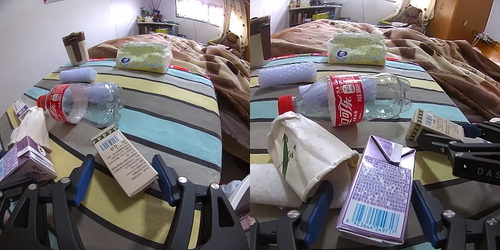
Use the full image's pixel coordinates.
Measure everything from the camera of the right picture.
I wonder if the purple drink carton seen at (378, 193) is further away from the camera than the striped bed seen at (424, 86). no
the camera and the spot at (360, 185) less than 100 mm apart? yes
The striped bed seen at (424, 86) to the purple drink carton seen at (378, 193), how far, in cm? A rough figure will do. Around 29 cm, point to point.
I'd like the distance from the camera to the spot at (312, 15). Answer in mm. Close to 1716 mm.
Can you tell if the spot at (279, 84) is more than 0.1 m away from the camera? yes
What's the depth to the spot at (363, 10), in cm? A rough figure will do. Its depth is about 202 cm.
